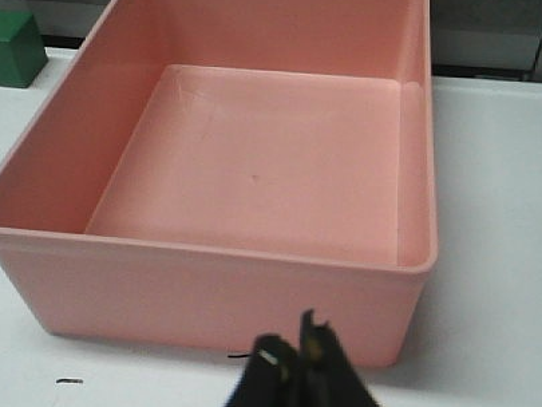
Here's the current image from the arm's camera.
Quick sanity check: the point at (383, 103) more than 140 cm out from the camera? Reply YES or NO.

NO

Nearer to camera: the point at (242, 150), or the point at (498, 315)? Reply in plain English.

The point at (498, 315), I think.

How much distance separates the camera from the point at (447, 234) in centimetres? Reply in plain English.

That's 46.3 cm.

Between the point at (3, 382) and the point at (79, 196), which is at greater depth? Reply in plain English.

The point at (79, 196) is more distant.

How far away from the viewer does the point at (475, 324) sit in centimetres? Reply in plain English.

It's roughly 40.8 cm from the lens.

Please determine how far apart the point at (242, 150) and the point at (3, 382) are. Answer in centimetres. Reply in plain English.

Looks like 24.1 cm.

